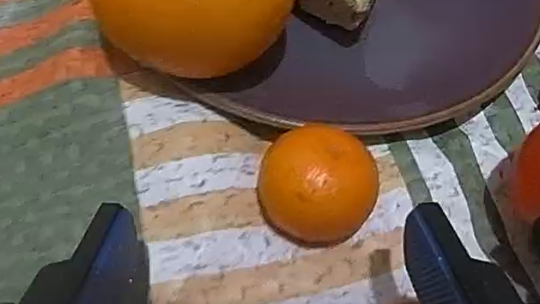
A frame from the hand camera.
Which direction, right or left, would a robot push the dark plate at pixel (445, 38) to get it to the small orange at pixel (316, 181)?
Left.
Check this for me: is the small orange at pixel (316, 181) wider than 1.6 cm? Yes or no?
Yes.
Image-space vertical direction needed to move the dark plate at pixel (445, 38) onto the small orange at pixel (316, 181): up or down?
Down.
